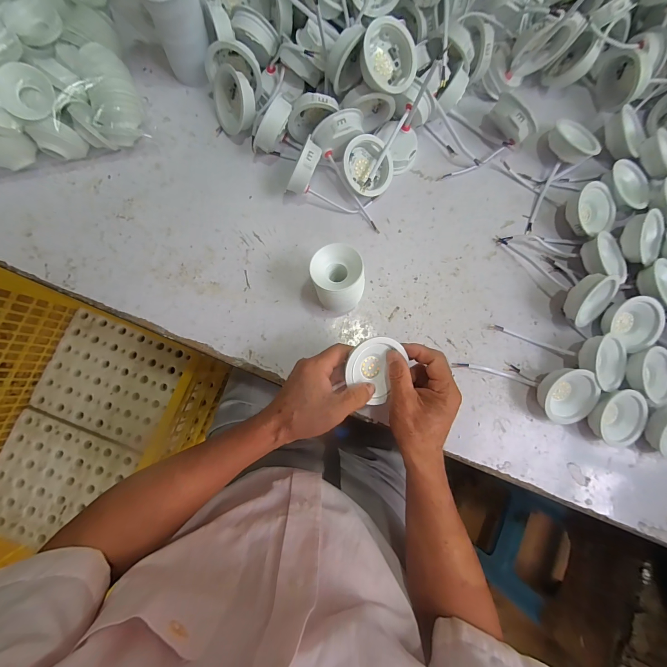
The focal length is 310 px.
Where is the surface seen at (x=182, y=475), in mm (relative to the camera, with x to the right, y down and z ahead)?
(-138, 131, 289)

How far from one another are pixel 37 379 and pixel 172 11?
1.181 m

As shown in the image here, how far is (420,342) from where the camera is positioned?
1.357ft

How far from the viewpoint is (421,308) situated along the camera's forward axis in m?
0.420

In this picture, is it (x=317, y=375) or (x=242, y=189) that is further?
(x=242, y=189)

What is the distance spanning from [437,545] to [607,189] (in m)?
0.499

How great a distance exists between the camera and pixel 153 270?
16.23 inches

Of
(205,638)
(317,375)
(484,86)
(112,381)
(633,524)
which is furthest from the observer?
(112,381)

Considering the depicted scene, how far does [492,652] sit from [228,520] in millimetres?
263

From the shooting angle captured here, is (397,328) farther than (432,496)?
Yes

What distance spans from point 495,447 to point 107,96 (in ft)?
2.092

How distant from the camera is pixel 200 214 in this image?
0.421 meters

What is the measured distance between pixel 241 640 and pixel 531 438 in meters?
0.376

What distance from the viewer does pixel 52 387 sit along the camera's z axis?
1034 millimetres

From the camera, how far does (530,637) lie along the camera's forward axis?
0.980 m

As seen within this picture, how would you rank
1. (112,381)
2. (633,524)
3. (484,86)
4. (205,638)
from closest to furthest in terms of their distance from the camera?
1. (205,638)
2. (633,524)
3. (484,86)
4. (112,381)

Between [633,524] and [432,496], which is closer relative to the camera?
[432,496]

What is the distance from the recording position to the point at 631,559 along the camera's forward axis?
629 mm

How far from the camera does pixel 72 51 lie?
0.387 m

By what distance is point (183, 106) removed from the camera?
0.442 m

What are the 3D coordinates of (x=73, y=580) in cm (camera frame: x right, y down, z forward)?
(-18.9, 17.9, 22.9)

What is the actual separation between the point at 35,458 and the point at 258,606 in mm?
1193

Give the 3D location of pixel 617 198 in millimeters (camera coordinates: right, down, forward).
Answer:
(384, -183, 426)
